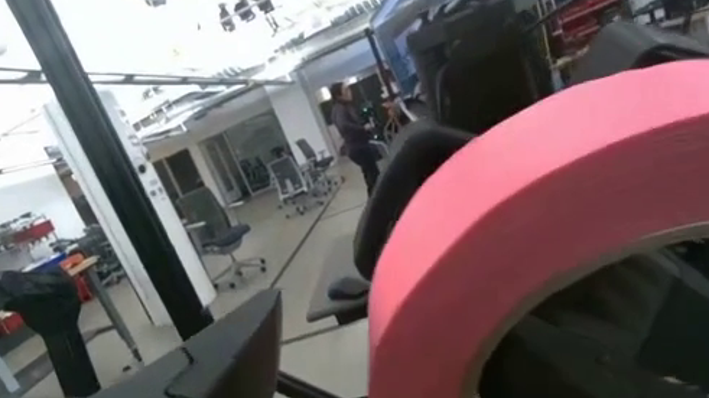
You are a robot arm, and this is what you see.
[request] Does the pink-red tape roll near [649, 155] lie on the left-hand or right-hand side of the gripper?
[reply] right
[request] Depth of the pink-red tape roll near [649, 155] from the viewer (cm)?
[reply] approximately 6.8 cm
